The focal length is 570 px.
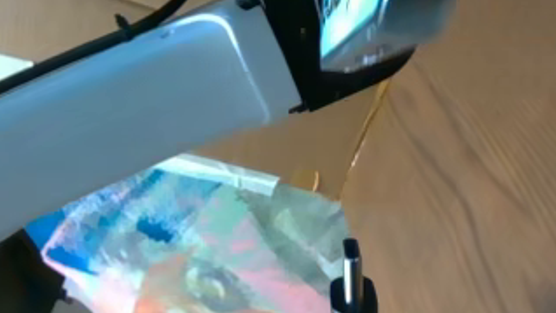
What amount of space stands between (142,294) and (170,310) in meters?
0.062

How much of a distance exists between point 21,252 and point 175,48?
0.521 ft

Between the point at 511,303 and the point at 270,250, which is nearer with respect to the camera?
the point at 511,303

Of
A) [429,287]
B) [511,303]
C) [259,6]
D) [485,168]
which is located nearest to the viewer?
[259,6]

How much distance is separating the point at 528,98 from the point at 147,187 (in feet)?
2.141

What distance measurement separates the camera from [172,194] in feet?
3.157

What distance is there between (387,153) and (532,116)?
12.47 inches

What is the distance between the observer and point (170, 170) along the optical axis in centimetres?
93.8

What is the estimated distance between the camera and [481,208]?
0.503 metres

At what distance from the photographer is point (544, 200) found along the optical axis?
1.375ft

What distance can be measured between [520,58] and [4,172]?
43.2 centimetres

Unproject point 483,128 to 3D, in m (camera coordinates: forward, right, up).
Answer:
(0.537, 0.201, 0.027)

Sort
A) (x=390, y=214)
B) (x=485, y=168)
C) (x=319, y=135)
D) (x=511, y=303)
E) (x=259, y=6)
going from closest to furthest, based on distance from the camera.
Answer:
(x=259, y=6), (x=511, y=303), (x=485, y=168), (x=390, y=214), (x=319, y=135)

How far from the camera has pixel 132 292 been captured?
105.8 cm

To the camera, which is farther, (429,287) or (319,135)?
(319,135)

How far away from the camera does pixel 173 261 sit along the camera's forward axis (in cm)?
102.8

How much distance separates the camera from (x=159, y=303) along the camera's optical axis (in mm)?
1075

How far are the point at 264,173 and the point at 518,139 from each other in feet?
1.669

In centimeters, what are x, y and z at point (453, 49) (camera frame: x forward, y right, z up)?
(65.0, 20.6, 12.4)

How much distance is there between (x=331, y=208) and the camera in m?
0.969

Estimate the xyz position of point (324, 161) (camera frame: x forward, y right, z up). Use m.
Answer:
(0.911, 0.077, -0.009)

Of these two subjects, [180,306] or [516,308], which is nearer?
[516,308]

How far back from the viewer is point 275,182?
37.13 inches
